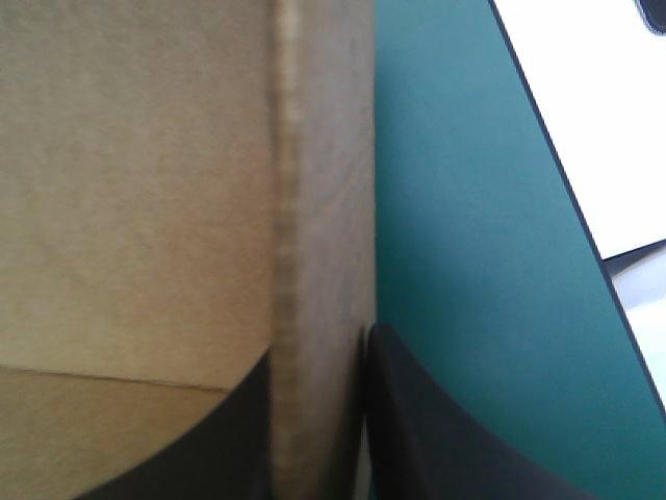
L/R offset from the fingertips to the teal-green cover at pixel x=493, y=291 - Right: 7 centimeters
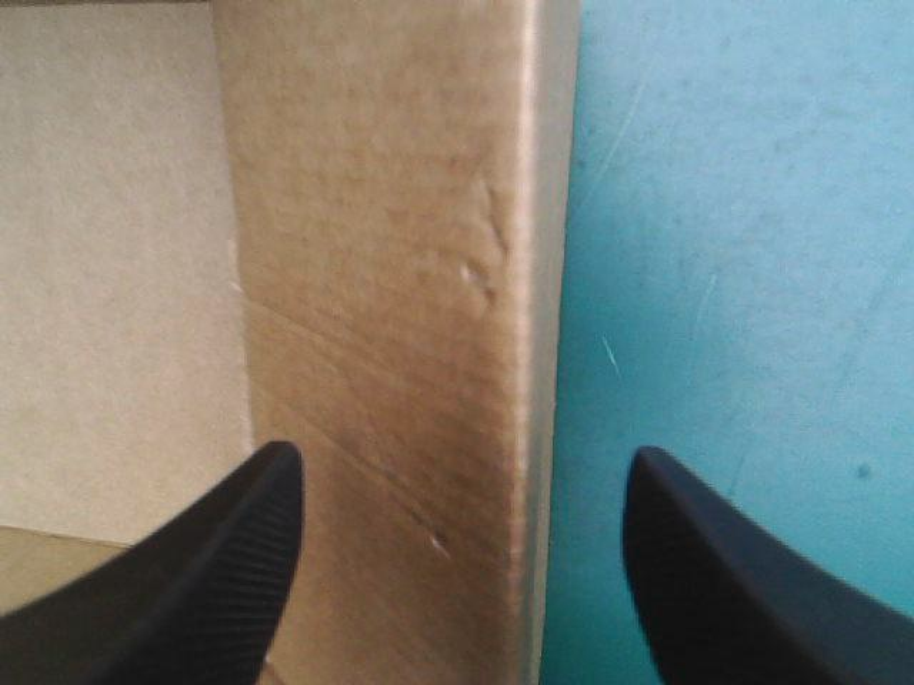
L/R offset from the fingertips to the teal-green cover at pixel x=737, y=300 - Right: 8 centimeters
